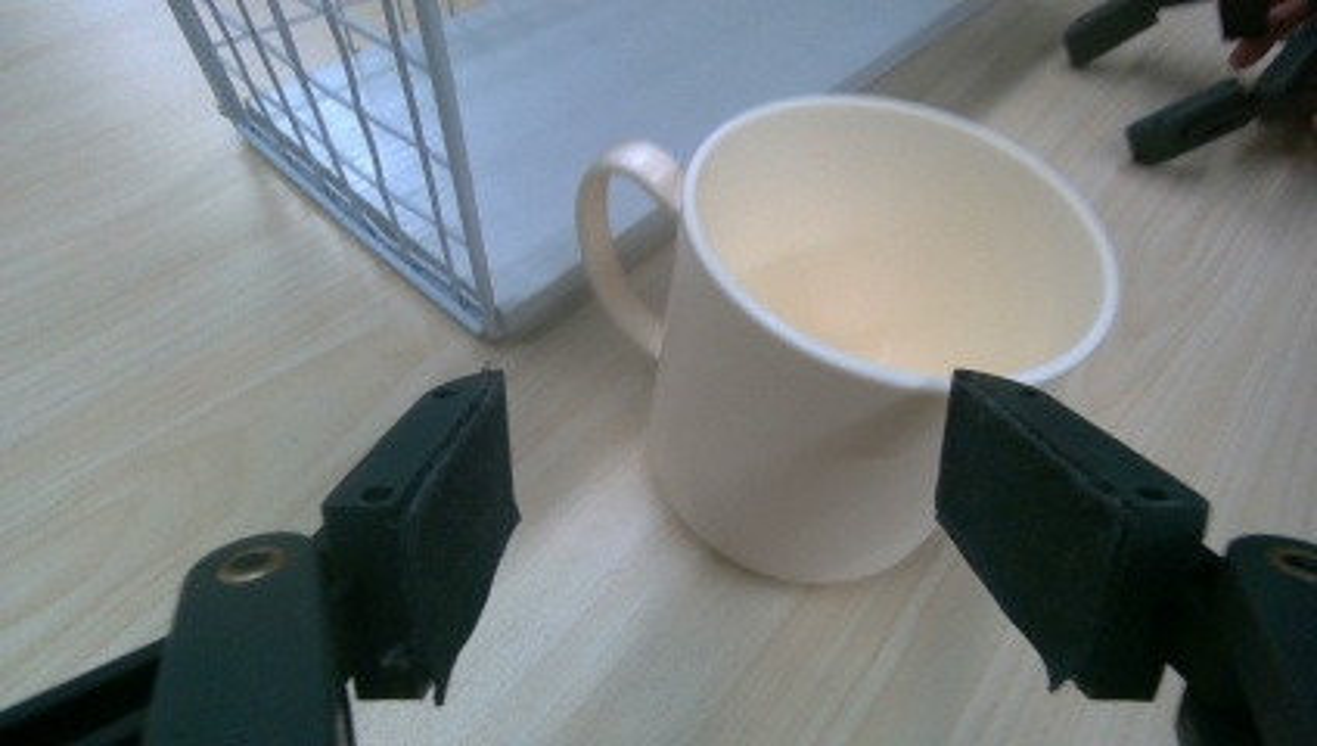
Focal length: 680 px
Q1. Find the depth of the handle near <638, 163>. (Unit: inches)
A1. About 5.9 in

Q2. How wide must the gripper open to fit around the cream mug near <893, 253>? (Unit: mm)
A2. About 101 mm

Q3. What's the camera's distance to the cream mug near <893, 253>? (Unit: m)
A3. About 0.178 m

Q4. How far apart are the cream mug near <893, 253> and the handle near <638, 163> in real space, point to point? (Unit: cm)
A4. About 7.3 cm

